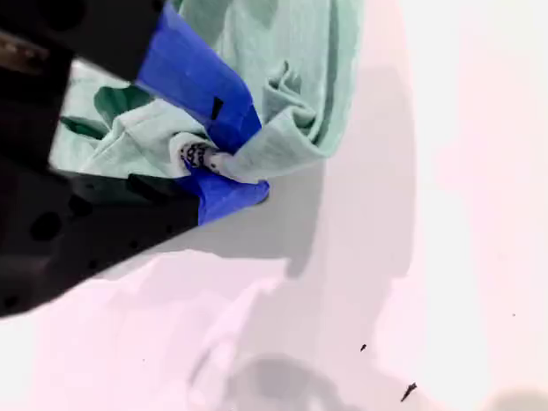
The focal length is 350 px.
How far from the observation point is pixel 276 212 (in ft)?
0.504

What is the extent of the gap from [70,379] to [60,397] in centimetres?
1.5

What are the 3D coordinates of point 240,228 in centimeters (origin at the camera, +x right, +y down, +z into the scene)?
(-1.6, 1.1, 16.3)

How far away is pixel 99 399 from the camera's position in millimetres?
195

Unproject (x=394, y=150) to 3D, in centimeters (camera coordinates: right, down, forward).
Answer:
(4.5, -2.1, 13.0)

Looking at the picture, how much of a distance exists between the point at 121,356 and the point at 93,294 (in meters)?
0.049

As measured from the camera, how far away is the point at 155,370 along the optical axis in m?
0.177

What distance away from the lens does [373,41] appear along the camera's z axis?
0.462 feet

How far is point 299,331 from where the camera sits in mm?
139

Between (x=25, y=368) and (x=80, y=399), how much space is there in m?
0.075

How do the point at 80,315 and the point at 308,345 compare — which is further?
the point at 80,315

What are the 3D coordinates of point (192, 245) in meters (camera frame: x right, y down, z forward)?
(-0.042, 0.021, 0.178)

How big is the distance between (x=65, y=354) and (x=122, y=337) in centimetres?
5.8

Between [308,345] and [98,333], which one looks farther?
[98,333]

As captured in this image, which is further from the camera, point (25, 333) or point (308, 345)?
point (25, 333)

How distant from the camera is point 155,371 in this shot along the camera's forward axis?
0.581 ft

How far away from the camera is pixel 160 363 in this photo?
0.176 m

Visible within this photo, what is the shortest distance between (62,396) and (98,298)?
0.215 feet

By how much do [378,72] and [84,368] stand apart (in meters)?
0.229

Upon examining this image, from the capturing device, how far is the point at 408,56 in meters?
0.132

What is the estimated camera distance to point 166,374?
174 mm
